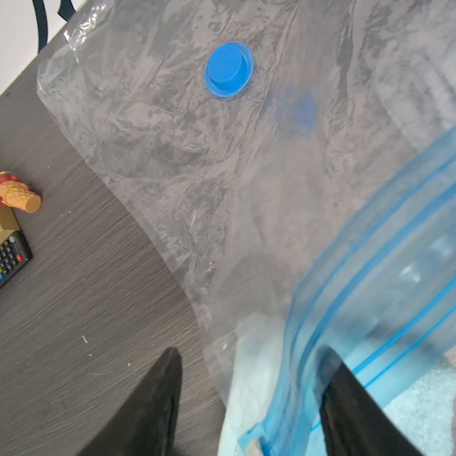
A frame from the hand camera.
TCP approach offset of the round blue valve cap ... 21.3 cm
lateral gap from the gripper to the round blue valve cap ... left by 1.5 cm
